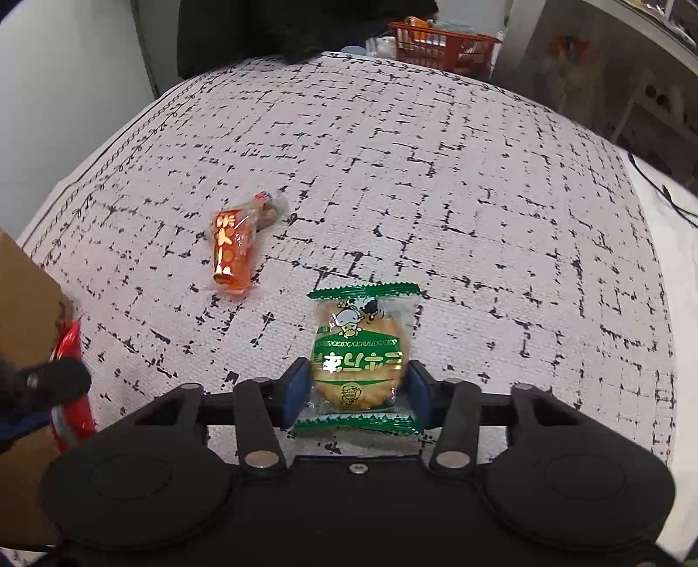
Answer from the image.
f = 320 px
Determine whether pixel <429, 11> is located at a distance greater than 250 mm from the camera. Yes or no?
yes
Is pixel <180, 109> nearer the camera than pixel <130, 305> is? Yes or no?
no
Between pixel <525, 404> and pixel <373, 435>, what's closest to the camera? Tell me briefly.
It looks like pixel <525, 404> is nearer.
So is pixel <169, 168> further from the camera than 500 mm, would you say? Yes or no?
no
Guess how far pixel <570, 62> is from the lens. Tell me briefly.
Depth: 471 mm.
